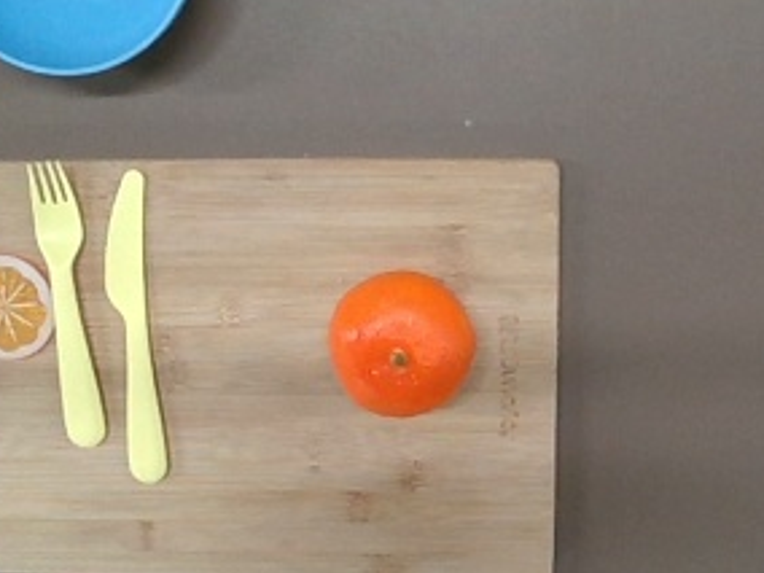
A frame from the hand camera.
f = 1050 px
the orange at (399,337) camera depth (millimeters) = 519
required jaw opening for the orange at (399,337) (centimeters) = 7
